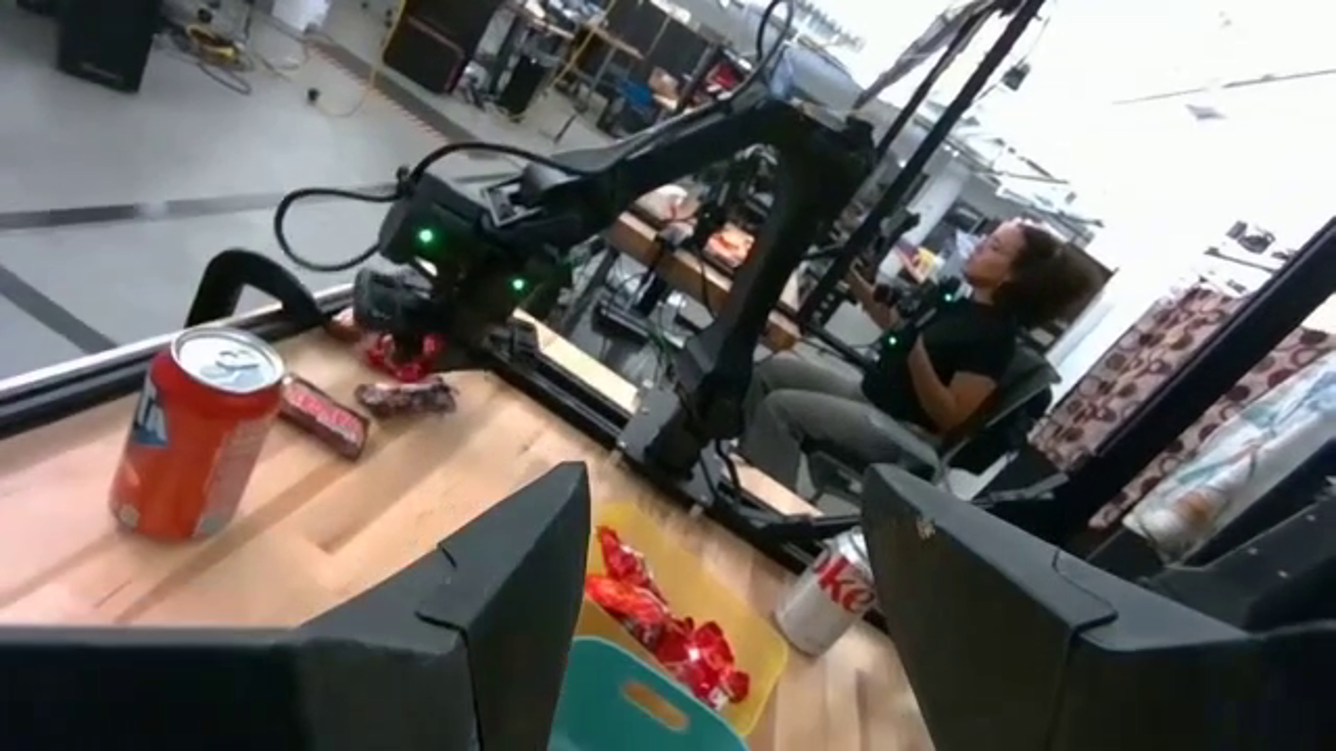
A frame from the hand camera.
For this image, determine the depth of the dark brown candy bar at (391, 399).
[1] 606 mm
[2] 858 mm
[1]
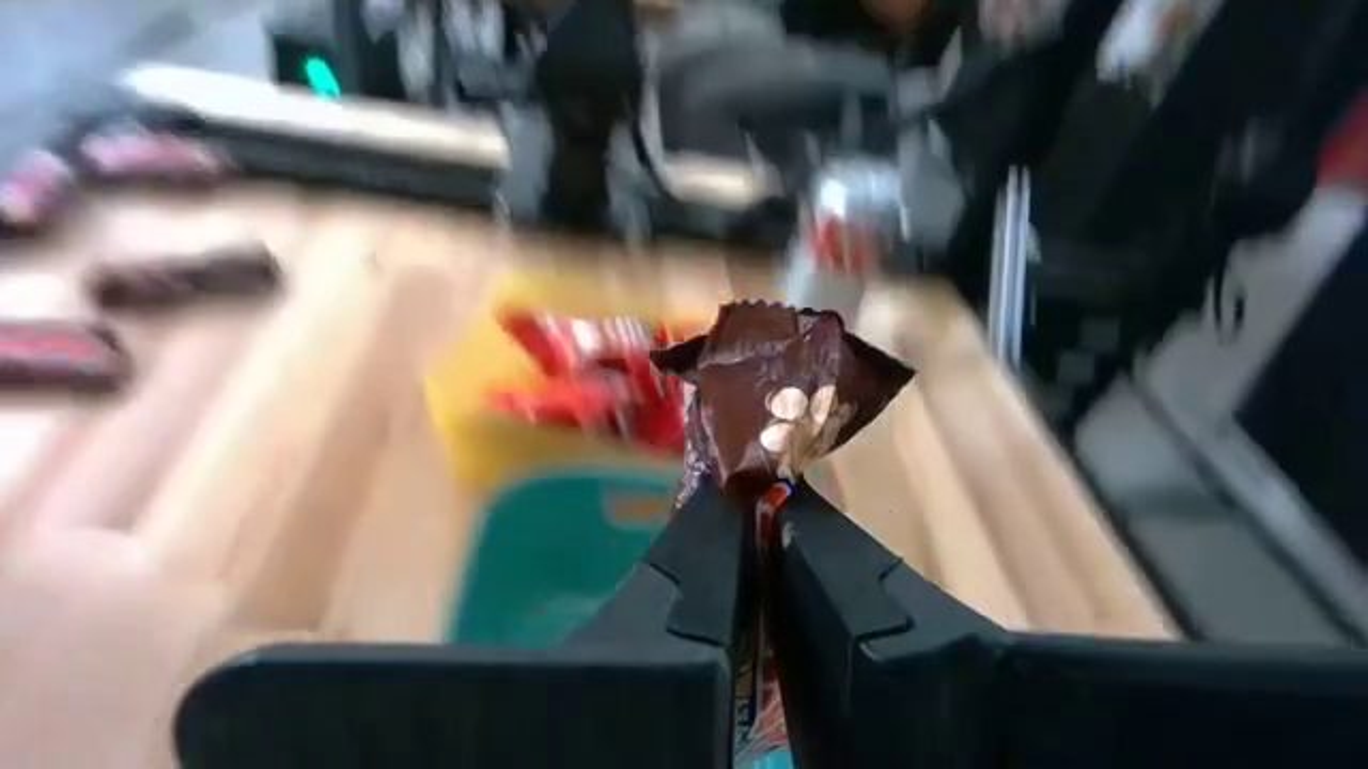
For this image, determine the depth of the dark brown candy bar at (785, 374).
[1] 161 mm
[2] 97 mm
[2]
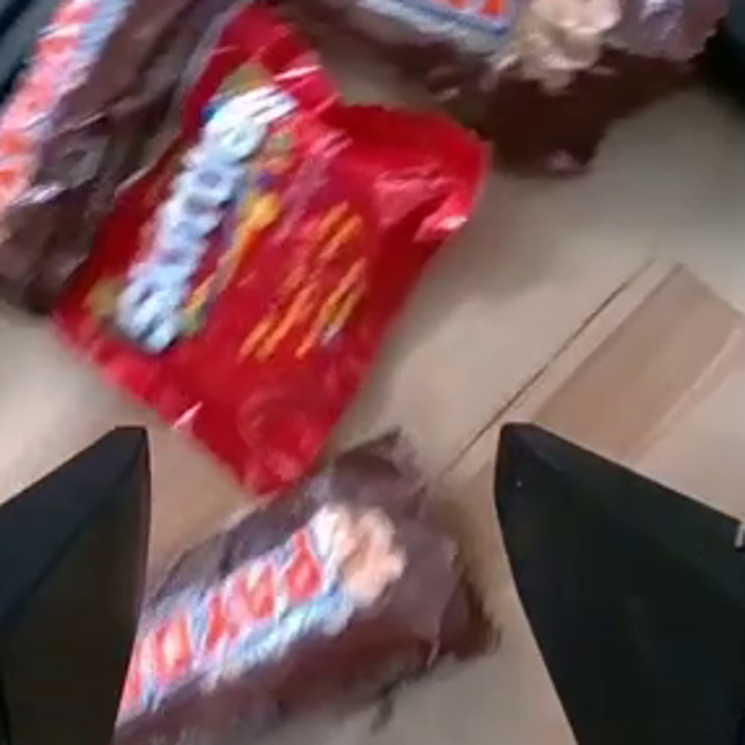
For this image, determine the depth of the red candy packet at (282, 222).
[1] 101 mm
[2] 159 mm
[2]
